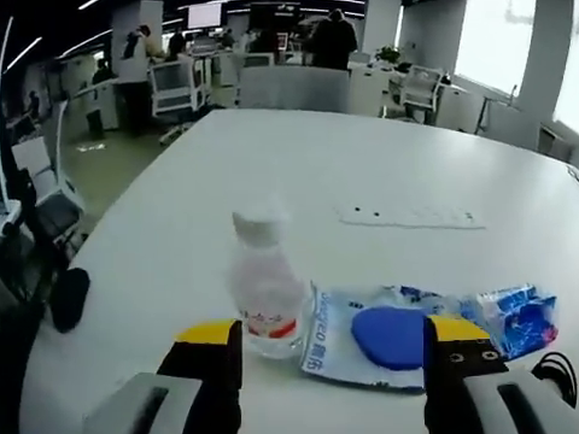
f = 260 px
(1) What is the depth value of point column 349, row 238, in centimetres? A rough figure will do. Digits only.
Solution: 37
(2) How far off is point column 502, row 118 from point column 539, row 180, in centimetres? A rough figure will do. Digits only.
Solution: 65
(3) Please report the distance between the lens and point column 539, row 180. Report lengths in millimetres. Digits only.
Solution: 553
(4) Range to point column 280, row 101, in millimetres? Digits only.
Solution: 929
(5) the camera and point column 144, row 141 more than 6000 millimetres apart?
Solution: No
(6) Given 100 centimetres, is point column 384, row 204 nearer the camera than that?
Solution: Yes
